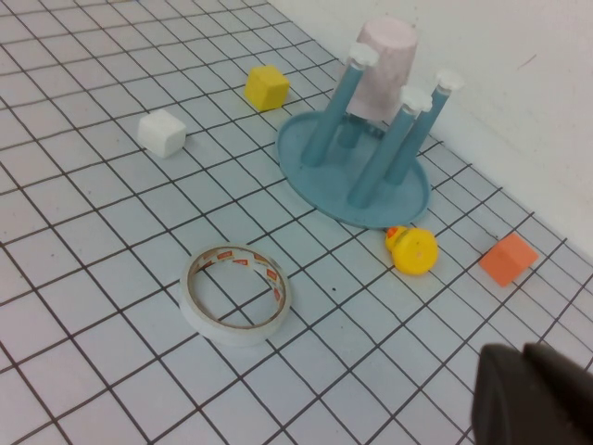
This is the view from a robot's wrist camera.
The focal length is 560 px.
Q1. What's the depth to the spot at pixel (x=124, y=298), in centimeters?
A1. 43.8

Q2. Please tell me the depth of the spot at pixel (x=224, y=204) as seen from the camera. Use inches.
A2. 21.4

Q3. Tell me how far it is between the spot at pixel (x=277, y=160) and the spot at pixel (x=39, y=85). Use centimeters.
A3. 25.3

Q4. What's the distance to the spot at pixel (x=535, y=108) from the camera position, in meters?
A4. 0.653

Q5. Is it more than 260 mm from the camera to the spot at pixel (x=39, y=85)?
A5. yes

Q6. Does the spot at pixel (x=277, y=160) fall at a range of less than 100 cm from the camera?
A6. yes

